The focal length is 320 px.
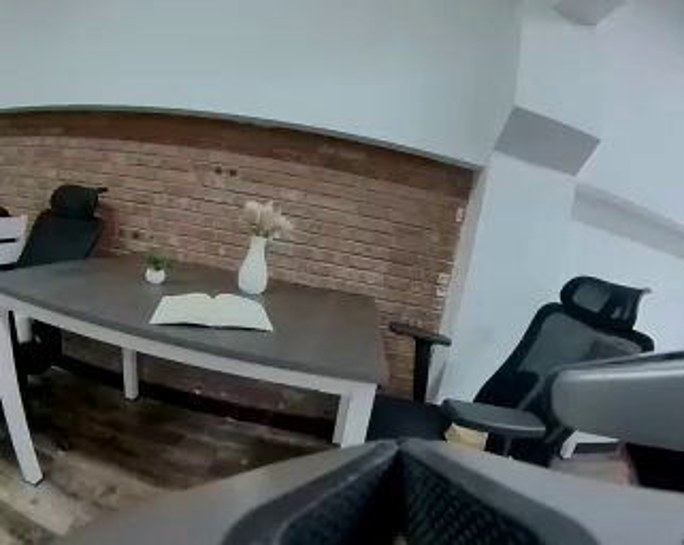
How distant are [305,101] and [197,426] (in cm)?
154.1

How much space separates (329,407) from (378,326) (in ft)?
2.371

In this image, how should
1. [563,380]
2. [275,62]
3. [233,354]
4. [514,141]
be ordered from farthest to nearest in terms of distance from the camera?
[275,62] → [514,141] → [233,354] → [563,380]

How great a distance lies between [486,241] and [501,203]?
170mm

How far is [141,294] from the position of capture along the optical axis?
88.7 centimetres

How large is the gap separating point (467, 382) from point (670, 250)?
1.508 m

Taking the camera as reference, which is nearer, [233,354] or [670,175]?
[233,354]

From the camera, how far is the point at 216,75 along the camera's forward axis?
48.79 inches

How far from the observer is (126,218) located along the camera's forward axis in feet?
4.790

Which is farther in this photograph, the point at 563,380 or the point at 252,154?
the point at 252,154

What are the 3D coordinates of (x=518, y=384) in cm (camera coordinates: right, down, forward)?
(62.7, 40.4, 99.7)

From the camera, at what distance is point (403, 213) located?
1.397 m

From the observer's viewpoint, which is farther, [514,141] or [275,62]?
[275,62]

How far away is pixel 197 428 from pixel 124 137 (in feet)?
4.752

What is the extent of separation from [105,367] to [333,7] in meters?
2.092

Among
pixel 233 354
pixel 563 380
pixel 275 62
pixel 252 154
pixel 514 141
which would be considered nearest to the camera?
pixel 563 380

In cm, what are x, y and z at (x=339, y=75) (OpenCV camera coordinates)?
(-2.8, -80.8, 121.6)

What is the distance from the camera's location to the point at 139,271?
1.143 m

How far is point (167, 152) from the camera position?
141.9cm

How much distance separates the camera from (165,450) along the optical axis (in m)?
1.215

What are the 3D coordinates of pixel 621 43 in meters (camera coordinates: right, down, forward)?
(1.393, -1.245, 1.093)

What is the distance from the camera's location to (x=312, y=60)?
1213 millimetres

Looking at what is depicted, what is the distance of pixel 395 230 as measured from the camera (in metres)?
1.407
